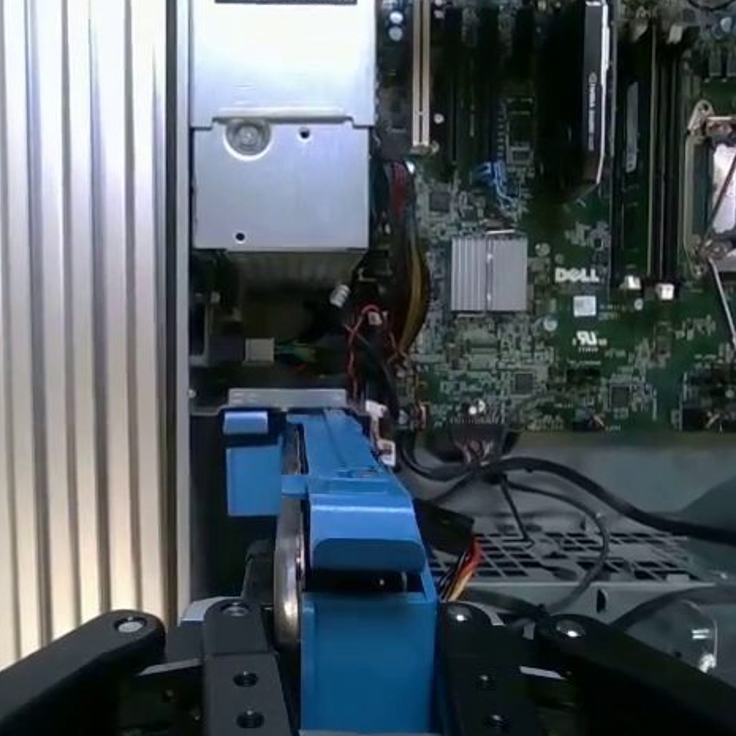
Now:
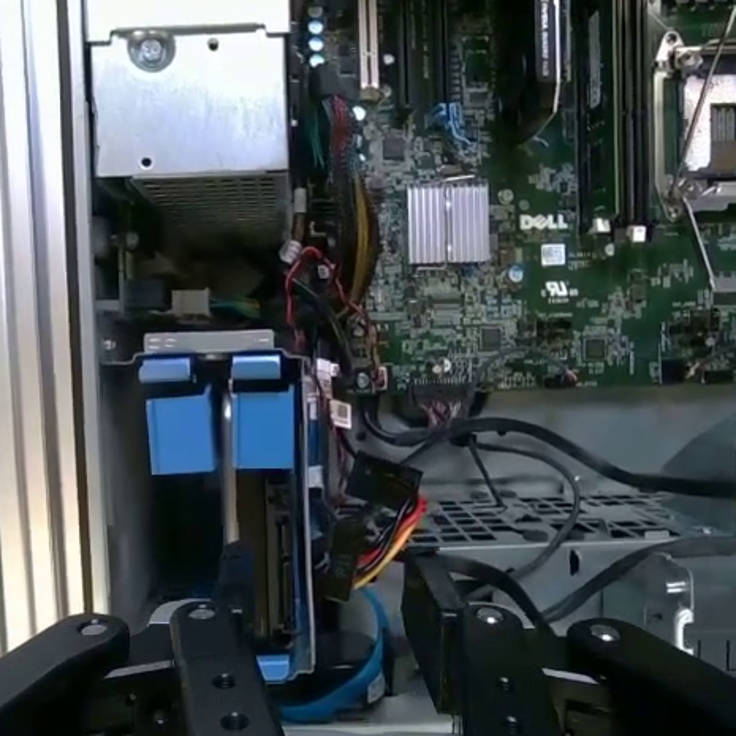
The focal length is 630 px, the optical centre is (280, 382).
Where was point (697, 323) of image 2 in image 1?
[717, 375]
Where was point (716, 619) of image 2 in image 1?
[732, 659]
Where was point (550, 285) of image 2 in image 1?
[580, 335]
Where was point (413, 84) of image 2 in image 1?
[460, 142]
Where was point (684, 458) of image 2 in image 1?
[703, 504]
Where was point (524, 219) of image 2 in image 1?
[559, 271]
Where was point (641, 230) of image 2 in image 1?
[670, 288]
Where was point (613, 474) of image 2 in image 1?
[635, 515]
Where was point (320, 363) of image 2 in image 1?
[369, 405]
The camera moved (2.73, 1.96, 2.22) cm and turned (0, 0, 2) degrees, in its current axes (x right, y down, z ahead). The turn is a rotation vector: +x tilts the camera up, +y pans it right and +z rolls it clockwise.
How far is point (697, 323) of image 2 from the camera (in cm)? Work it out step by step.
Same point in image 1: (717, 375)
Lens distortion: small
Corrected for the turn = (717, 375) rotated by (0, 0, -2) degrees = (716, 360)
Parallax in y = 360 − 323 = 37 px
Pixels from centre = 360 − 382 = -22 px
Depth = (focal length × move down − pixels from centre × move ahead) ÷ parallax = (630 × 1.96 − (-22) × 2.22) ÷ 37 = (1234.8 − (-48.84)) ÷ 37 = 1283.64 ÷ 37 = 34.7 cm
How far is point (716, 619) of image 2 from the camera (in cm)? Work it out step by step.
Same point in image 1: (732, 659)
Lens distortion: too large to triangulate
Estimated depth ≈ 27.2 cm
